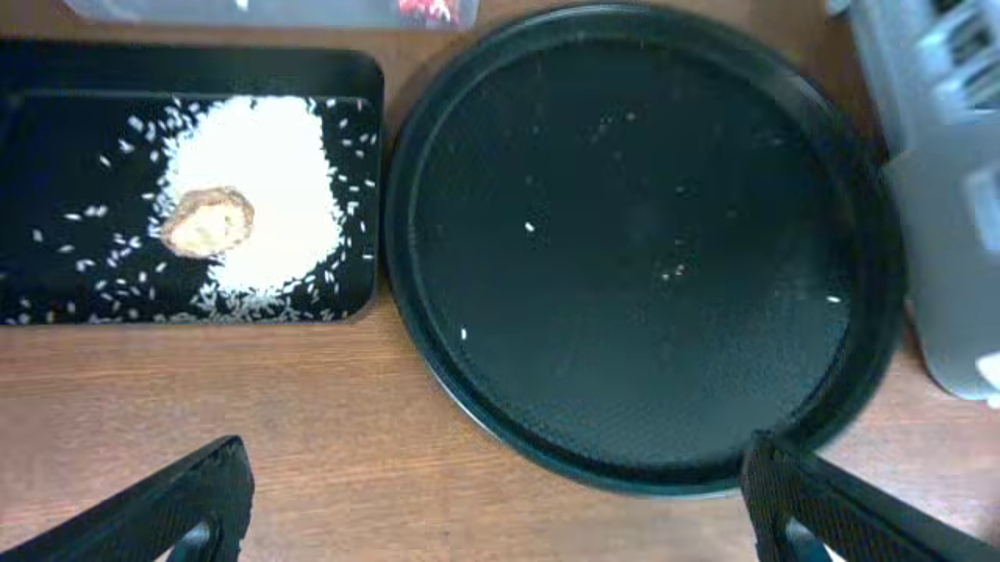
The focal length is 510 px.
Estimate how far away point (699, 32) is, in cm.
40.8
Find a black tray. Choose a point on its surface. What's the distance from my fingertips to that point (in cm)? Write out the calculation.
Where the fingertips would meet: at (497, 462), depth: about 9.5 cm
Black tray: at (74, 86), depth: about 34.7 cm
Forward = object depth - fingertip depth = 34.7 - 9.5 = 25.2 cm
Right of the fingertips: about -29.5 cm
Down from the fingertips: about -16.9 cm
Distance = sqrt(forward^2 + right^2 + down^2) = sqrt(25.2^2 + (-29.5)^2 + (-16.9)^2) = 42.3 cm
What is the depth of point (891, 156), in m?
0.405
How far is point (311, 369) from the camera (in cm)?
31.6
